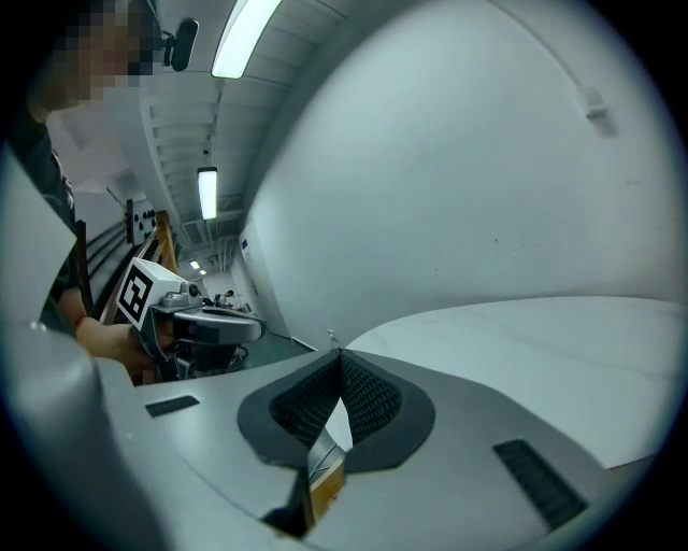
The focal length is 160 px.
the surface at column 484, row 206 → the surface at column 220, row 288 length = 529 centimetres
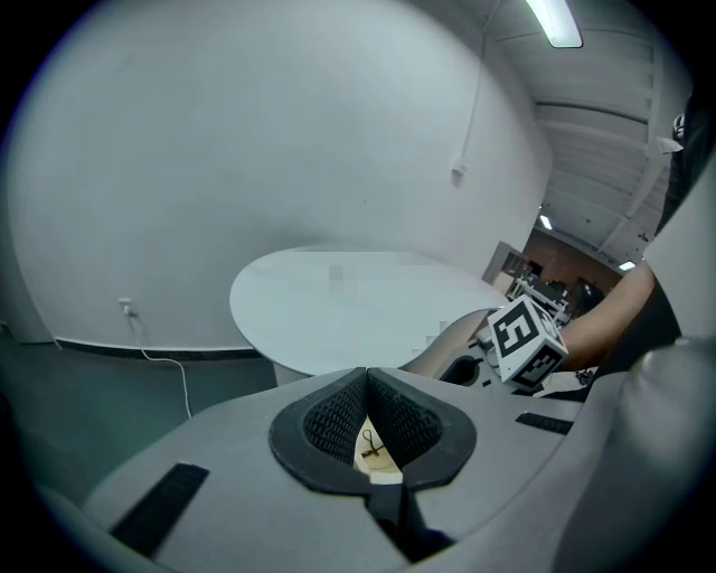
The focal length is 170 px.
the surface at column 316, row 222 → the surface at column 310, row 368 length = 64 centimetres
